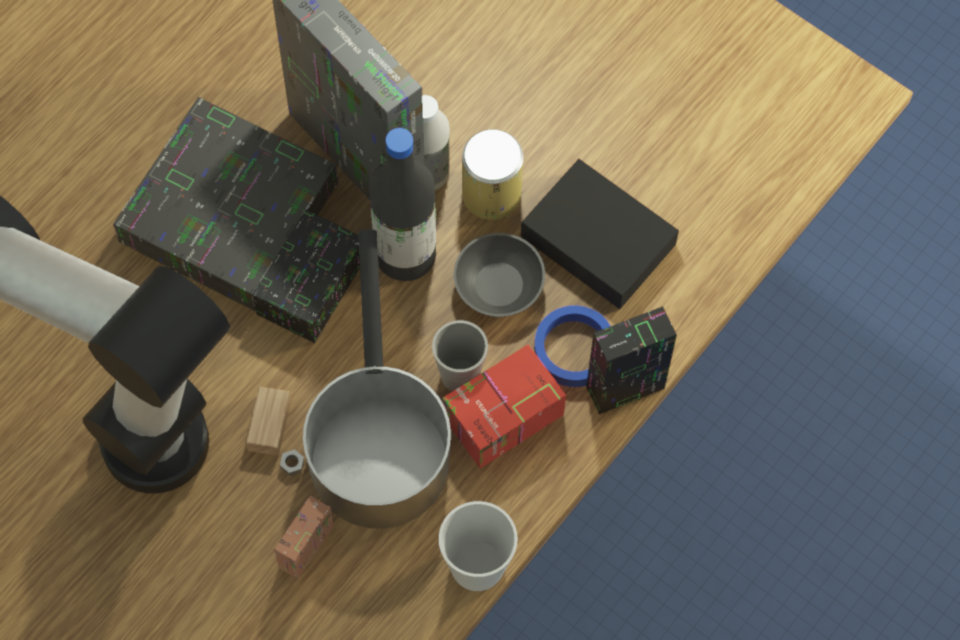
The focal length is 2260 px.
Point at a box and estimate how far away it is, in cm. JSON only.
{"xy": [223, 200], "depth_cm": 276.7}
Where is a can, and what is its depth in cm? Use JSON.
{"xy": [492, 174], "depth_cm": 272.0}
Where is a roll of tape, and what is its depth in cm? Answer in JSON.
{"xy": [555, 321], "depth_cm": 274.5}
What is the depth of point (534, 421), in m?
2.665
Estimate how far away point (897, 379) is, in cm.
364.7
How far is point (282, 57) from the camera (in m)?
2.736
